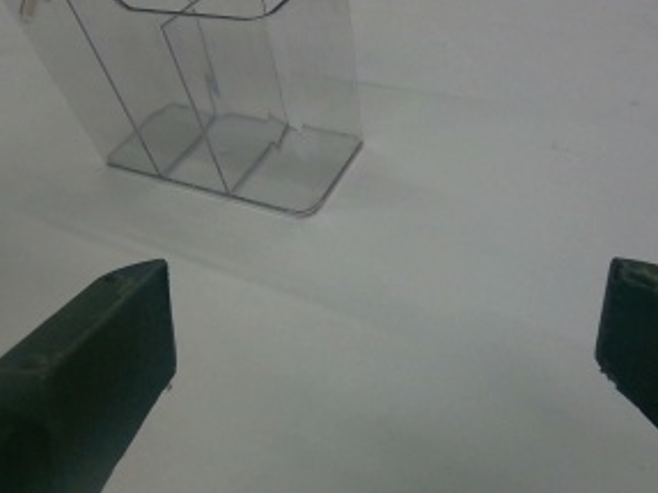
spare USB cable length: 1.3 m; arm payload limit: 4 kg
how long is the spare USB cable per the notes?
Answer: The spare USB cable is listed as 1.3 m long.
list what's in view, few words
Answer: clear divided container, white surface, two dark gripper fingers
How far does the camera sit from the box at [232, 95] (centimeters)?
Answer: The distance between the lens and the box at [232, 95] is 18.0 cm.
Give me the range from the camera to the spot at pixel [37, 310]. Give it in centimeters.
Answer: From where the picture was taken, the spot at pixel [37, 310] is about 20.3 cm away.
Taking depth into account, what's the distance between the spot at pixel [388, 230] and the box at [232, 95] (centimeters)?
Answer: Between the spot at pixel [388, 230] and the box at [232, 95], the distance is 8.0 cm.
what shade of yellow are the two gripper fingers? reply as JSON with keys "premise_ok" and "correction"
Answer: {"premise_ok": false, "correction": "the gripper fingers are dark, blackish green, not yellow"}
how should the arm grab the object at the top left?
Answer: Grip it gently by a wall, since the thin clear plastic could crack or slip.
